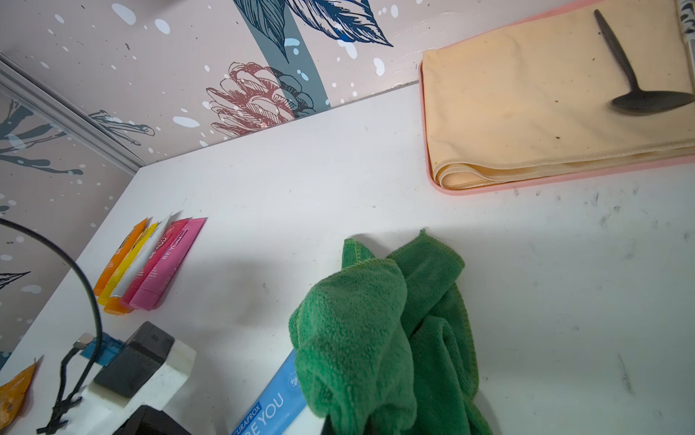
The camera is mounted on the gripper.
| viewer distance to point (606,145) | 0.225 m |
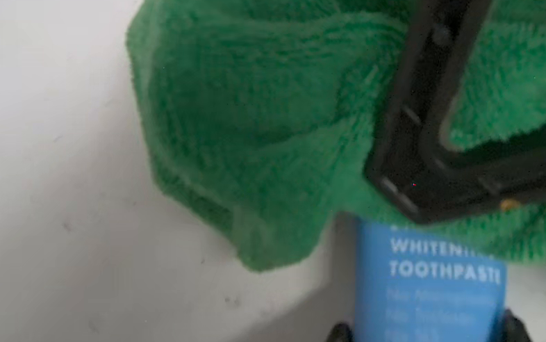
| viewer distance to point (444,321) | 0.082 m |
